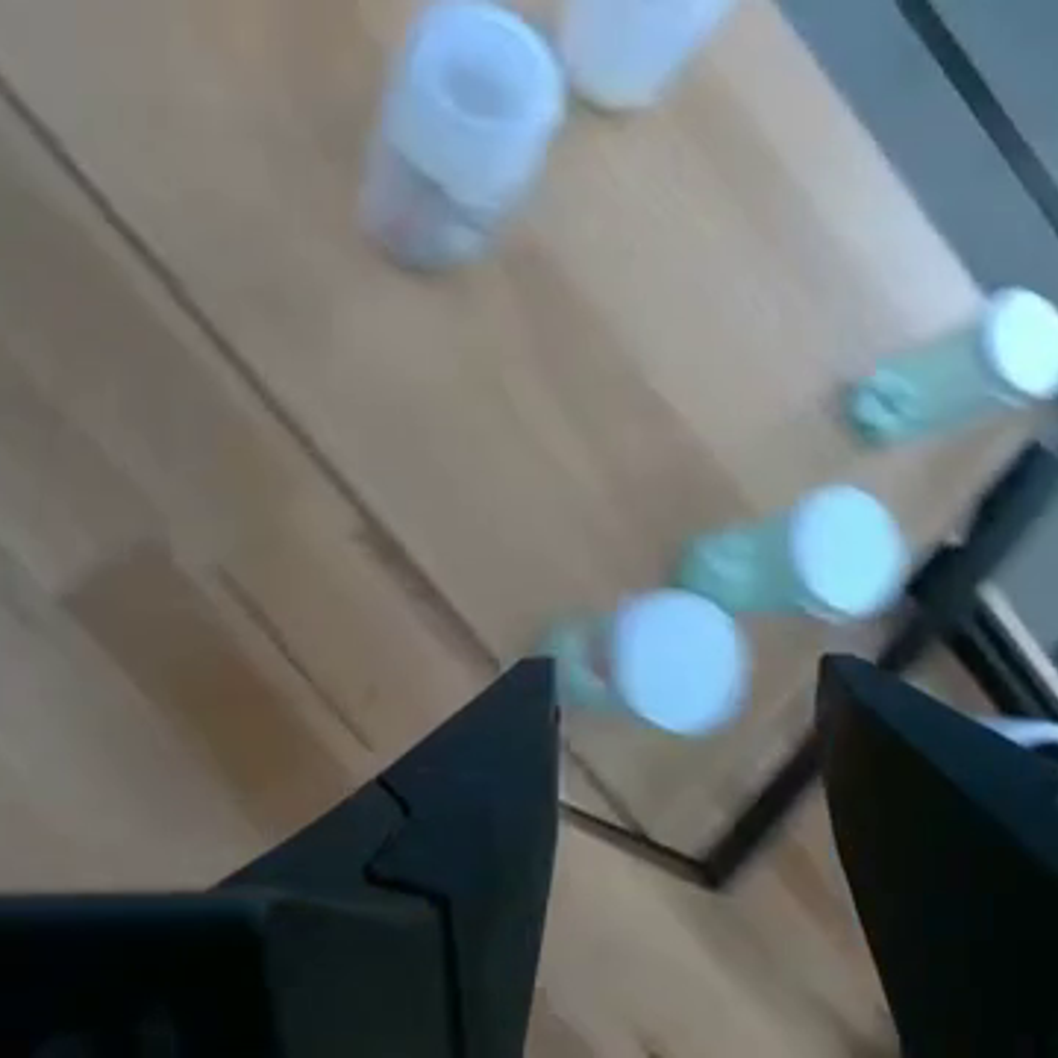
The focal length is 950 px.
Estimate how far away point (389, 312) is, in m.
0.23
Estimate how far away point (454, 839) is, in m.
0.07
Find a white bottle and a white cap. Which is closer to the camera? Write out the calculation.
White bottle: at (615, 57), depth ≈ 24.3 cm
White cap: at (683, 659), depth ≈ 18.0 cm
Compare the depths: 18.0 < 24.3
Answer: white cap
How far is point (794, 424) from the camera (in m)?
0.27
